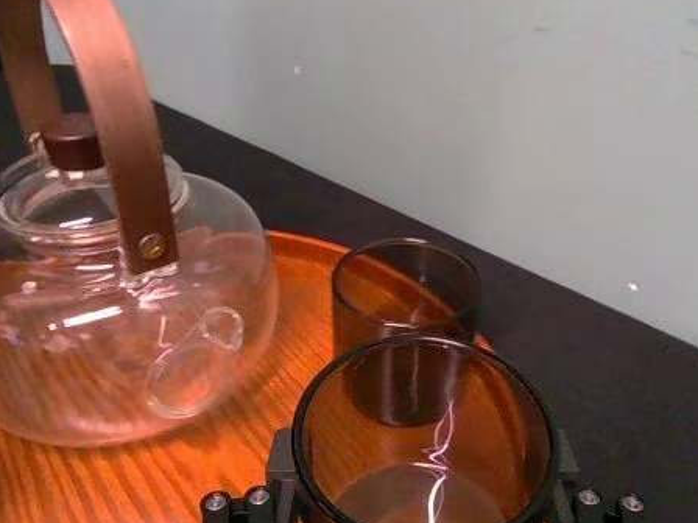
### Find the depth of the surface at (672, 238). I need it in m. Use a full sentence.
In this image, the depth of the surface at (672, 238) is roughly 0.324 meters.

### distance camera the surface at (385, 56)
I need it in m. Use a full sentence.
Measured from the camera, the surface at (385, 56) is 0.422 meters away.

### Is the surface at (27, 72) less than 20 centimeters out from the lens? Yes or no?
No.

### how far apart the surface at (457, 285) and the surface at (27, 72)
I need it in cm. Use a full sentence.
Measured point to point, the surface at (457, 285) and the surface at (27, 72) are 21.7 centimeters apart.

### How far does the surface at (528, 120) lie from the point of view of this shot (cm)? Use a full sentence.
Measured from the camera, the surface at (528, 120) is 36.0 centimeters away.

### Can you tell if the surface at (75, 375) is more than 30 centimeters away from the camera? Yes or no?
No.

